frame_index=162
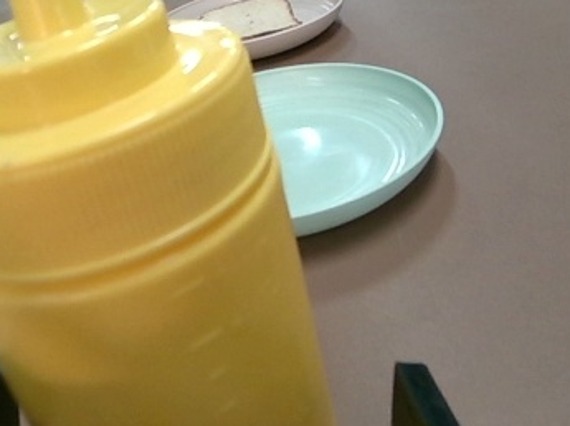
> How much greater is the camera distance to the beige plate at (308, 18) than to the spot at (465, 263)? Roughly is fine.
Approximately 309 millimetres
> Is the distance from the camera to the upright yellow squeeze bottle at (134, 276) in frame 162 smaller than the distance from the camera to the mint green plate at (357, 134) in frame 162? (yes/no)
Yes
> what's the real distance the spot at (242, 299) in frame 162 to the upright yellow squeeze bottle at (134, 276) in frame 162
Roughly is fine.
Approximately 20 millimetres
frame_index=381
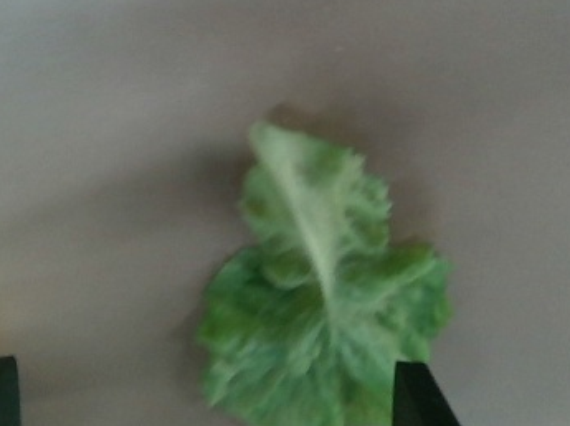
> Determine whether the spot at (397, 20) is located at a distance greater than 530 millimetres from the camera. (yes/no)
No
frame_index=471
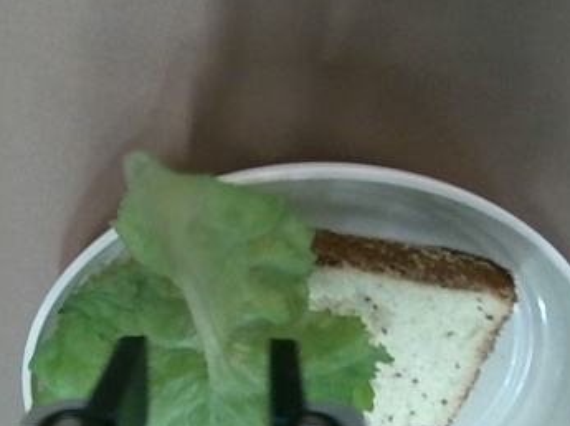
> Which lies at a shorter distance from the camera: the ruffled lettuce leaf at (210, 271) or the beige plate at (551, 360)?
The ruffled lettuce leaf
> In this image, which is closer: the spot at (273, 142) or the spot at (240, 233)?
The spot at (240, 233)
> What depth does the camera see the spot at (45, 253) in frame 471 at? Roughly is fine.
Approximately 221 millimetres
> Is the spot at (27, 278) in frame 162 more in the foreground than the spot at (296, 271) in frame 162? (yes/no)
Yes
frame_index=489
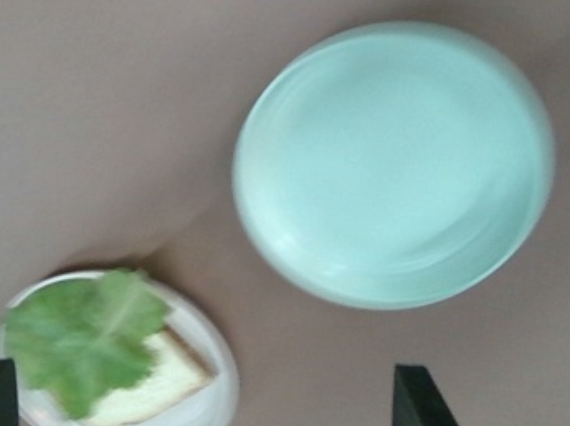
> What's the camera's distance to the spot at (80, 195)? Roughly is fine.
Approximately 478 millimetres
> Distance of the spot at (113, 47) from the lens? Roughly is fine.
Approximately 419 millimetres
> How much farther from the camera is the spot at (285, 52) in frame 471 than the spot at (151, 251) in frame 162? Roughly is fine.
91 millimetres
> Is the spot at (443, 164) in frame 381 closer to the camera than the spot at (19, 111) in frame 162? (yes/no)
No
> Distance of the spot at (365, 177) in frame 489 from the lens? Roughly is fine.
Approximately 442 millimetres
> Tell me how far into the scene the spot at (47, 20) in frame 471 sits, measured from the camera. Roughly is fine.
Approximately 175 millimetres
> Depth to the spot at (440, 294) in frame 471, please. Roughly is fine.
Approximately 213 millimetres
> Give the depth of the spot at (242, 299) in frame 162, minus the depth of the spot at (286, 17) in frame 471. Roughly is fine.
-71 millimetres
